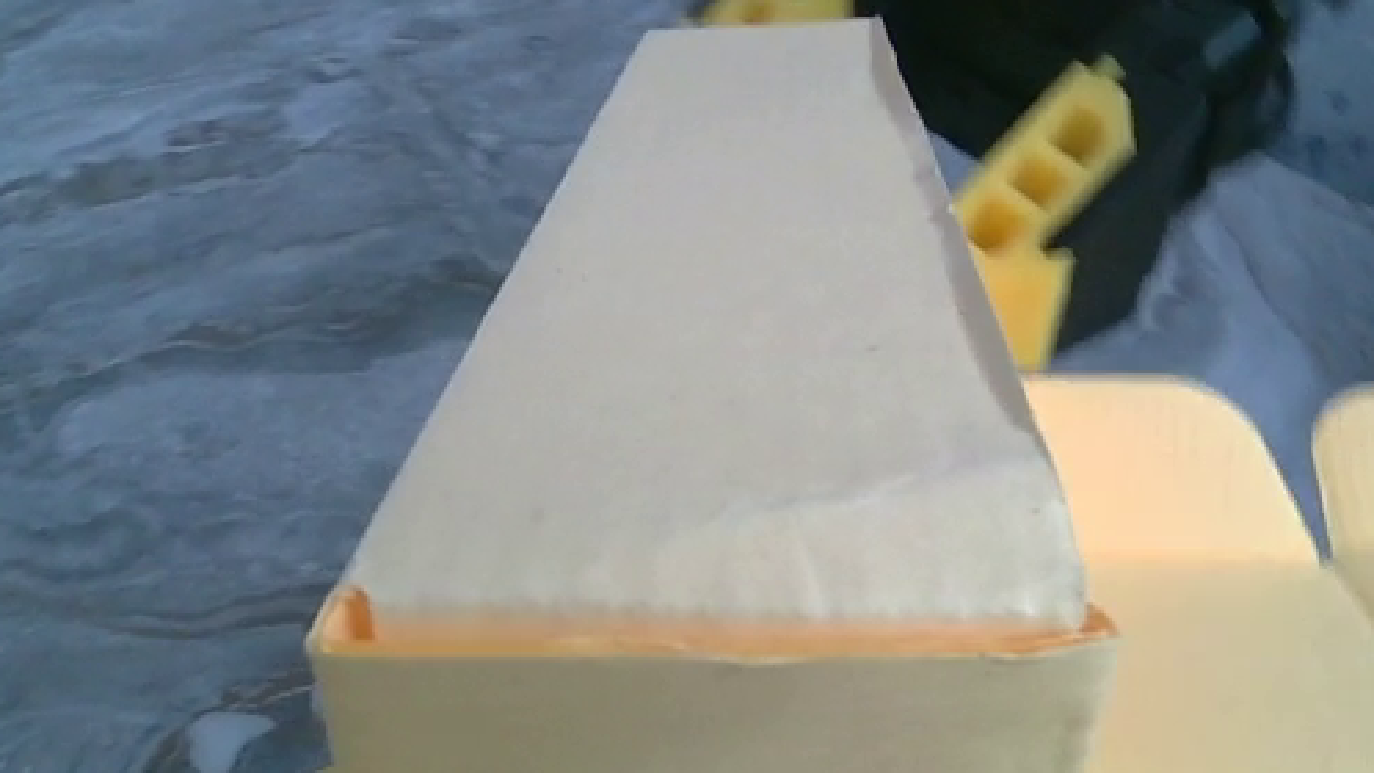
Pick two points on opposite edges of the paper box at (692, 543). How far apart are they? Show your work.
True size ≈ 3.7 cm
Opposite edges: (362, 543), (1071, 543)
Size in the image = 1071 − 362 = 709 px
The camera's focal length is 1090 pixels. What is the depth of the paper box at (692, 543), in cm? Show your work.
Depth = focal length × true size / size in the image = 1090 × 3.7 / 709 = 5.7 cm
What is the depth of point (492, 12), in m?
0.558
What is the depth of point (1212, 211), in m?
0.577
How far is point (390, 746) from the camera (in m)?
0.054
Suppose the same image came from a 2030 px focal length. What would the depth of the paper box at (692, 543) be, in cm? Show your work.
Depth = focal length × true size / size in the image = 2030 × 3.7 / 709 = 10.6 cm
